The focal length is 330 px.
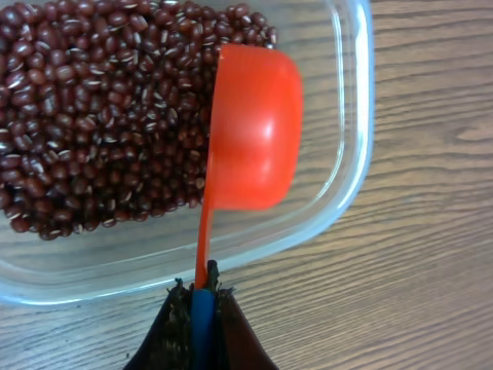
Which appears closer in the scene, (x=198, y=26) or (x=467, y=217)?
(x=198, y=26)

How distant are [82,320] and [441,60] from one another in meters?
0.283

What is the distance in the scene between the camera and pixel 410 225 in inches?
10.42

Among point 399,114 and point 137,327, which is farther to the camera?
point 399,114

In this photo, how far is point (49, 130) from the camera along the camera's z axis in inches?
4.82

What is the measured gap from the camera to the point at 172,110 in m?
0.154

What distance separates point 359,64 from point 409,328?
22.2cm

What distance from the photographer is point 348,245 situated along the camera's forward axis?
0.247 metres

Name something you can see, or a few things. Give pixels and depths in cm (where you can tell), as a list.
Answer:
- clear tub [132, 144]
- orange scoop [250, 130]: 11.7 cm

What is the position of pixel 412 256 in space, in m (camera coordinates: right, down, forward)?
(0.128, 0.056, 0.274)

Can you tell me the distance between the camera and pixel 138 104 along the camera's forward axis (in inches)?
5.70

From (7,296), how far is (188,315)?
6.8 centimetres

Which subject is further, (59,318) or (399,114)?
(399,114)

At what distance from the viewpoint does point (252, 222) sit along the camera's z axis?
8.35 inches

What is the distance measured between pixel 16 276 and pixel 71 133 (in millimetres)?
94

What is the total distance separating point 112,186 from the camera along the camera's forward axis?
143 millimetres

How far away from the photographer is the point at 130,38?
13.0cm

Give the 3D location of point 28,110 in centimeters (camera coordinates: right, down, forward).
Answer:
(-8.3, -2.8, 11.7)
